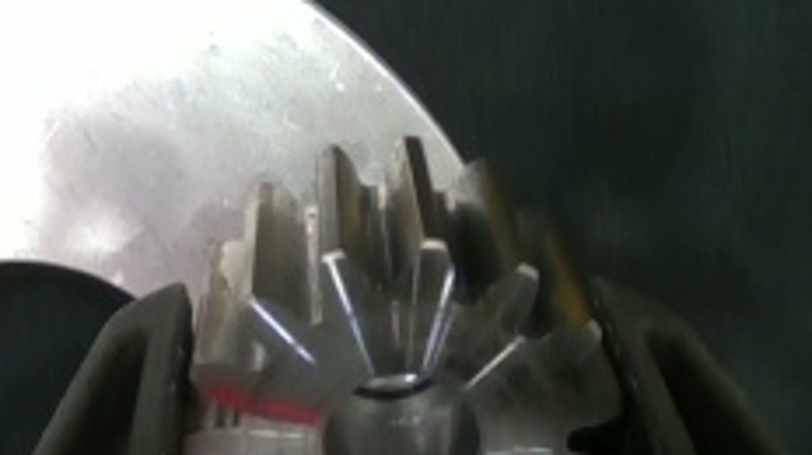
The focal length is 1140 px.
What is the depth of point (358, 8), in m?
0.140
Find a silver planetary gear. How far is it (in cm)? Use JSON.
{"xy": [397, 407], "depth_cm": 10.5}
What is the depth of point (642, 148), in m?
0.145
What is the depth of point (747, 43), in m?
0.139
